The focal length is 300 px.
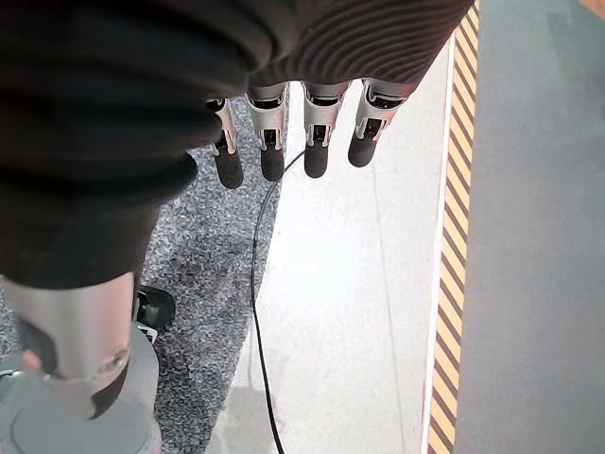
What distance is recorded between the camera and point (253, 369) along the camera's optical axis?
545 mm

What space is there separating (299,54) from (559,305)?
3.844 feet

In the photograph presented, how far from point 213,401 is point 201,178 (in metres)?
0.383

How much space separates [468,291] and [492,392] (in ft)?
0.899

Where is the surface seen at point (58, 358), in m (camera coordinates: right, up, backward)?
(-0.049, -0.025, -0.064)

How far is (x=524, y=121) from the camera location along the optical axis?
0.889m

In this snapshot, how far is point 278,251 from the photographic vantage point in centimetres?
57.3

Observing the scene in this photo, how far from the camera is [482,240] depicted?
2.618ft

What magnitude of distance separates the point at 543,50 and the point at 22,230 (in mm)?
1375

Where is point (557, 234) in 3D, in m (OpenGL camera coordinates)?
(0.809, 0.021, -0.912)

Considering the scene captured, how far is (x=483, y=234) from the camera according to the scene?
801mm

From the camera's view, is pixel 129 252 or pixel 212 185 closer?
pixel 129 252

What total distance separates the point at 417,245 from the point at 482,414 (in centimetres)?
47.2

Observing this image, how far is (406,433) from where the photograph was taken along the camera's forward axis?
679 millimetres

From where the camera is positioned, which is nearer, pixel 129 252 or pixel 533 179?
pixel 129 252

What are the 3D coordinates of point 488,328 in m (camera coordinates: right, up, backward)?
(0.518, -0.228, -0.788)

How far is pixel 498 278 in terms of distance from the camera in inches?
31.98

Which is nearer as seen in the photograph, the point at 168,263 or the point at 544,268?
the point at 168,263

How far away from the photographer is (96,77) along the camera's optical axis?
1.70 inches

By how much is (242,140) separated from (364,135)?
43.9 centimetres

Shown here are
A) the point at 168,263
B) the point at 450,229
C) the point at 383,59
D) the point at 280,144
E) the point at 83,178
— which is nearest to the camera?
the point at 83,178

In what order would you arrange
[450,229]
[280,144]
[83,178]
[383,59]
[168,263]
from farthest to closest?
1. [450,229]
2. [168,263]
3. [280,144]
4. [383,59]
5. [83,178]

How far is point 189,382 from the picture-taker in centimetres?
50.1
